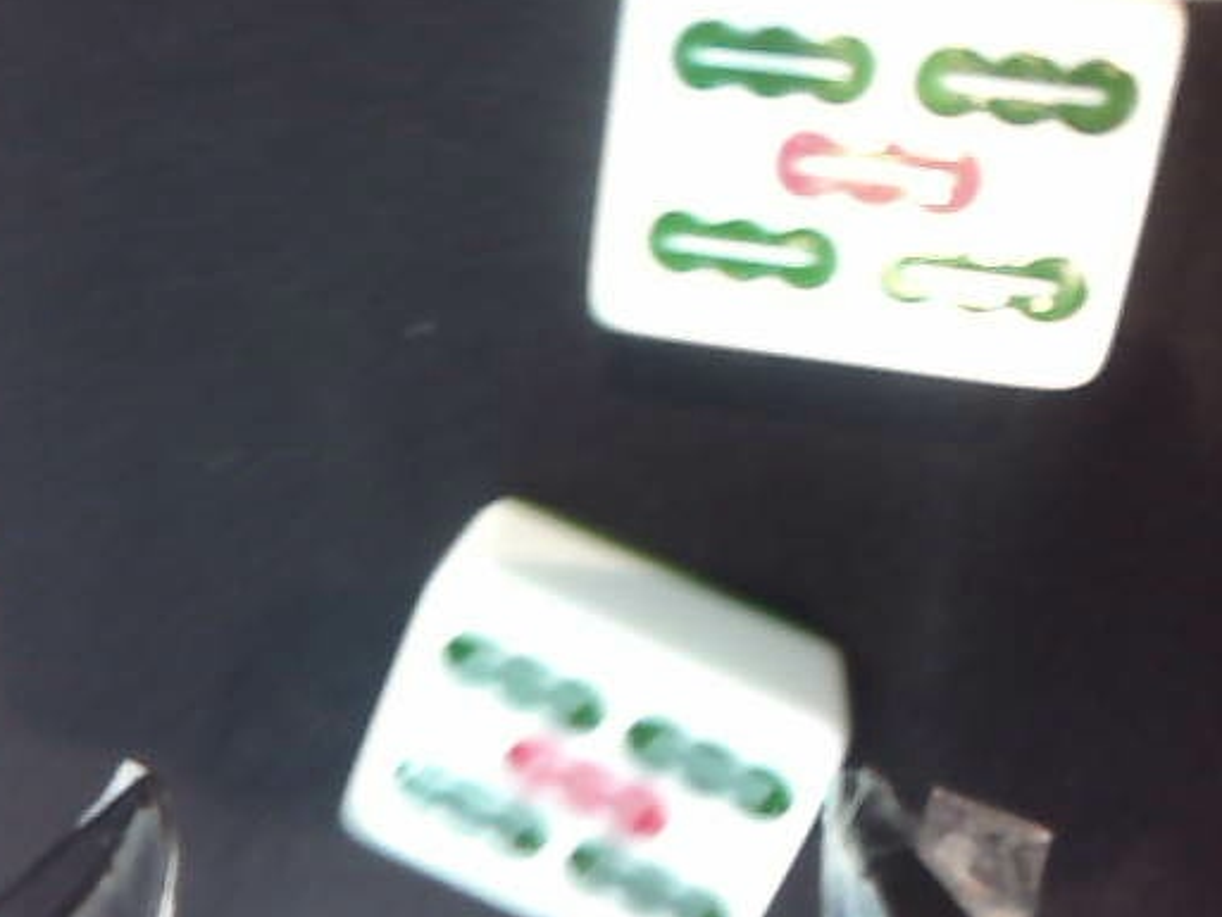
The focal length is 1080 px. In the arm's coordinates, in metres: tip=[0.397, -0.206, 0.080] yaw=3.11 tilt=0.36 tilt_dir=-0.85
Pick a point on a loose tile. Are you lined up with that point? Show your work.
Loose tile: pixel (596, 751)
Where the gripper would land: (543, 729)
Gap right in the image ≈ 0.005 m
Gap up in the image ≈ -0.002 m
Image right, in the arm's axes = (cos(yaw), sin(yaw)) = (cos(3.11), sin(3.11)) = (-1.000, 0.032)
Image up, in the arm's axes = (-sin(yaw), cos(yaw)) = (-0.032, -1.000)
Move = gap right × image right + gap up × image up = 0.005 × (-1.000, 0.032) + (-0.002) × (-0.032, -1.000) = (-0.005, 0.002) m
Goal = tip + move = (0.397, -0.206) + (-0.005, 0.002) = (0.392, -0.204) m
Length of the move = √((-0.005)² + 0.002²) = 0.005 m
Lined up (within 0.02 m)? 0.005 < 0.02, so yes
